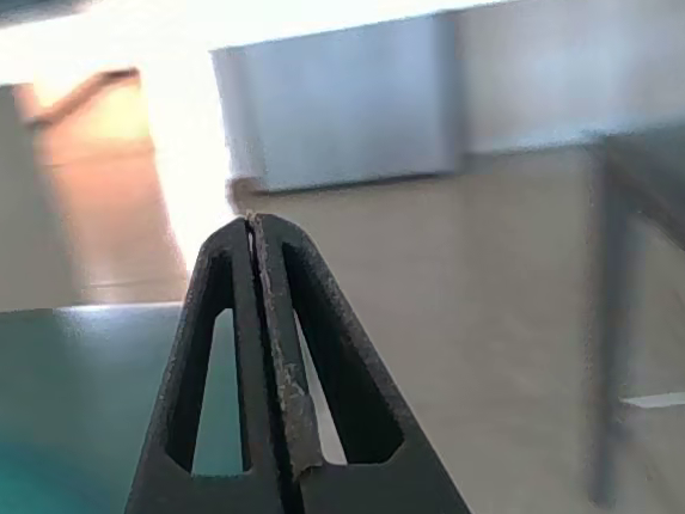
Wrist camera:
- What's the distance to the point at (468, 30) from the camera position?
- 2356mm
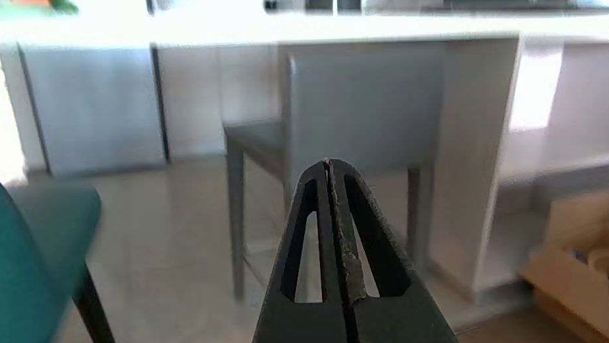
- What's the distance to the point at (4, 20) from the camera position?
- 619mm
